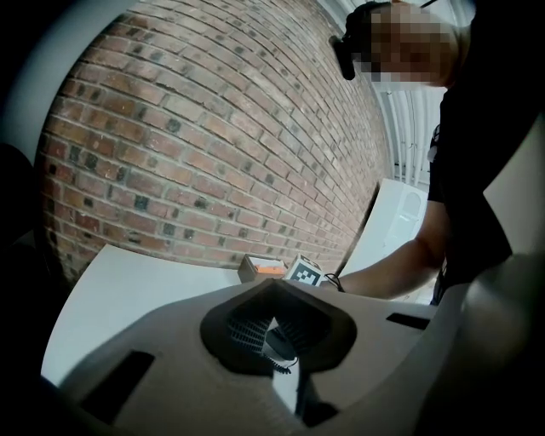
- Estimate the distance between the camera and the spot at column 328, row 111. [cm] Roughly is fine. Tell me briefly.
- Around 54 cm.
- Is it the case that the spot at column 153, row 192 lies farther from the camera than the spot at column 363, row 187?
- no
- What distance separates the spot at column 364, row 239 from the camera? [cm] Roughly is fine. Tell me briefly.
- That's 123 cm.
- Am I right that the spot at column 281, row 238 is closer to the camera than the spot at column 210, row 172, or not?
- no
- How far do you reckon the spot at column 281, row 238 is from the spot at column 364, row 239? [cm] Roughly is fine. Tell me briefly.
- It comes to 115 cm.
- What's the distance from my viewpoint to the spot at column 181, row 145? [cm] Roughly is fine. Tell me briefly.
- Estimated at 30 cm.
